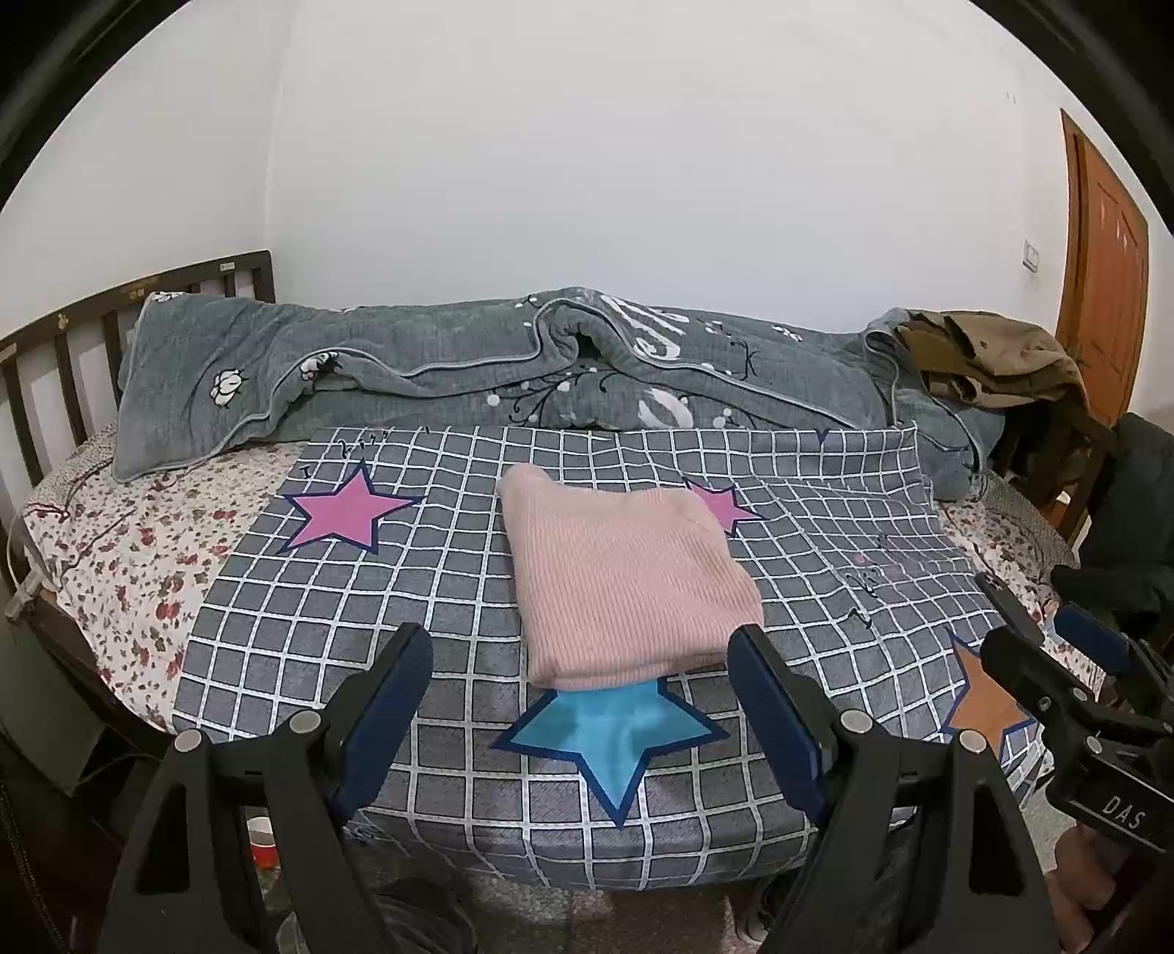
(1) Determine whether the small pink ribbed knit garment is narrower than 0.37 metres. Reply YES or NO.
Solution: YES
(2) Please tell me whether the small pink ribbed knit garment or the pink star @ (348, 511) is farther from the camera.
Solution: the pink star
